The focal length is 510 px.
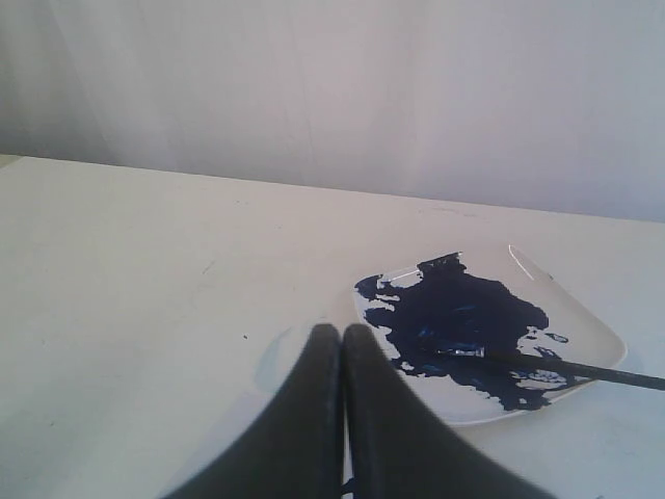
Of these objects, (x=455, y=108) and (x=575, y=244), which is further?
(x=455, y=108)

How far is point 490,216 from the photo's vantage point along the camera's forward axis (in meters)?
0.78

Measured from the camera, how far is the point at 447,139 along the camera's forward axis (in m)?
0.84

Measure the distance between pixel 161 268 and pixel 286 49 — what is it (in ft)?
1.38

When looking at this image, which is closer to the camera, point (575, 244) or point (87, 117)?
point (575, 244)

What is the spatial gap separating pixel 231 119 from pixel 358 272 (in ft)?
1.60

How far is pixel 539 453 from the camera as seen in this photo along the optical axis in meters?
0.45

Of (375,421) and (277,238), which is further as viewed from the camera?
(277,238)

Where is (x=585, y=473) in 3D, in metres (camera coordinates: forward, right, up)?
(0.430, 0.211, -0.205)

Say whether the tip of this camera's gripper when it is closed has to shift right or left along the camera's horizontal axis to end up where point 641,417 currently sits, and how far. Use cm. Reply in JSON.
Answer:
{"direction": "right", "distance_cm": 27.9}

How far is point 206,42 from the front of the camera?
3.071ft

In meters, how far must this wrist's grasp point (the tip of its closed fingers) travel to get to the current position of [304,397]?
0.04

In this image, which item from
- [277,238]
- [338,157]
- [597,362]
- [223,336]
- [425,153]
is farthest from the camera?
[338,157]

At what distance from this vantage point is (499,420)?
1.579 feet

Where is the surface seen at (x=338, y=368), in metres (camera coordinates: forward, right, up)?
(0.096, 0.001, -0.026)

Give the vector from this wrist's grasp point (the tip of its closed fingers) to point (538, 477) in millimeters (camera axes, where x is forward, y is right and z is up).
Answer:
(311, 171, -175)

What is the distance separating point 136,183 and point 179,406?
0.62 meters

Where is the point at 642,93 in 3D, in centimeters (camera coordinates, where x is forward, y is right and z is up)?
(67.5, 40.7, 17.6)

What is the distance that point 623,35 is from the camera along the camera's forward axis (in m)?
0.64

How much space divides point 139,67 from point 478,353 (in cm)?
86.2

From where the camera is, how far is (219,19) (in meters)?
0.90

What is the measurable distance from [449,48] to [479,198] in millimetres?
258

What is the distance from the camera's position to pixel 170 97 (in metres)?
1.05

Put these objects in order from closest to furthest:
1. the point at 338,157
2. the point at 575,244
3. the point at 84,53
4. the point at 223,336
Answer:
the point at 223,336
the point at 575,244
the point at 338,157
the point at 84,53

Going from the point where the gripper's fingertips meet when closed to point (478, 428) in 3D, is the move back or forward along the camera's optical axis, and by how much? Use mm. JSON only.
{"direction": "forward", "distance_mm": 357}

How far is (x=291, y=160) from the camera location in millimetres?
1023

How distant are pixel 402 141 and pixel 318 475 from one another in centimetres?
85.3
